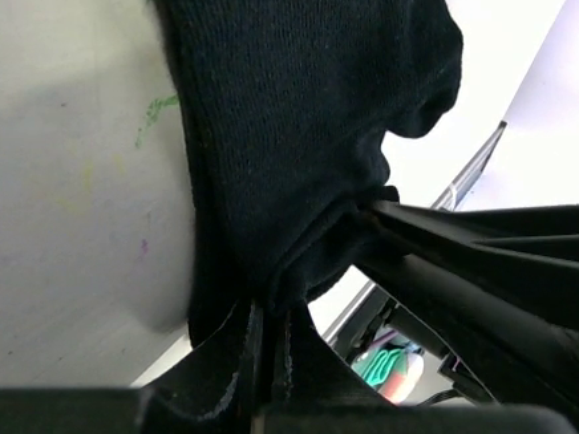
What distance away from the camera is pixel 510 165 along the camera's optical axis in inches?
25.17

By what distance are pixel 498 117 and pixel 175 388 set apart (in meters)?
0.532

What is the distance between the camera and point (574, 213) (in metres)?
0.152

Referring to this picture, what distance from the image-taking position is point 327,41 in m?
0.111

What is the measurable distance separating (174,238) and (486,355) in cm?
8.0

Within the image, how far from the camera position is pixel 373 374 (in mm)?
798

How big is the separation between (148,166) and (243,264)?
43 mm

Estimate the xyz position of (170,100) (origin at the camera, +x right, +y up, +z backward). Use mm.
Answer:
(-19, 19, -86)

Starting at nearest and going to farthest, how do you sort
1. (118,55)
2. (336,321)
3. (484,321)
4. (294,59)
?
(118,55), (294,59), (484,321), (336,321)

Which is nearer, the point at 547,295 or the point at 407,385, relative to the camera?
the point at 547,295

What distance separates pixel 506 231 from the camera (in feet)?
0.483

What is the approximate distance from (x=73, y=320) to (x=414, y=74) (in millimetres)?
107

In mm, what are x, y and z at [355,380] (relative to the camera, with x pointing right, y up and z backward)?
(10, -26, -81)

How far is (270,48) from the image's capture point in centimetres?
9.7

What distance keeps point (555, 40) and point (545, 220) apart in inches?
18.61

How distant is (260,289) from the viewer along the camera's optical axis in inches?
5.26

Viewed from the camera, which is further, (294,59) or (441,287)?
(441,287)

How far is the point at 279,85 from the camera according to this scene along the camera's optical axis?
0.105 metres

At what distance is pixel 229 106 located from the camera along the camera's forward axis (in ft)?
0.314

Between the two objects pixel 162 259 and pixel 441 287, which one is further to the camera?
pixel 441 287

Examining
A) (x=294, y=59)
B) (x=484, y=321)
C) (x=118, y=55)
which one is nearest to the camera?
(x=118, y=55)

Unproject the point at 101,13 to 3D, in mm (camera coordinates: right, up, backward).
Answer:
(-23, 25, -66)
